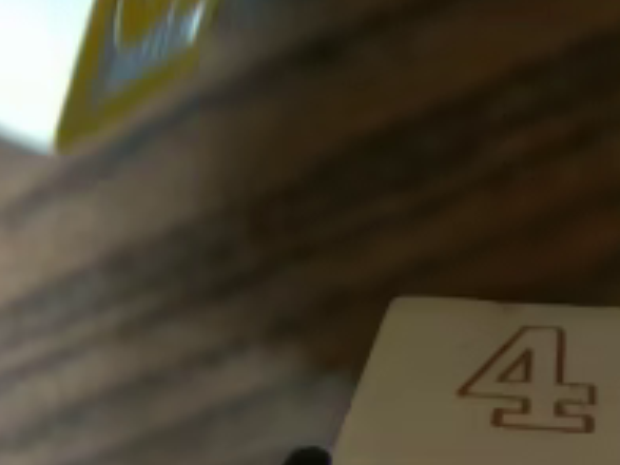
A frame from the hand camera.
The point at 90,20 from the point at 346,336, distance (inches)? Digits only.
2

The point at 257,460 from the point at 570,58, distance (inches)? Digits only.
2

From the camera's point of view, is the point at 570,58 more than 2 inches away?
Yes.

Which is closer to the camera if you compare the point at 90,20 and the point at 273,159?
point at 90,20

Which is farther away in this picture, the point at 447,390 or the point at 257,460?
point at 257,460

What's the distance from my viewpoint to the point at 346,336 (inches)? Digits only.
4

From where this photo was taken, how far away is the point at 143,169 (inches)? Digits only.
4

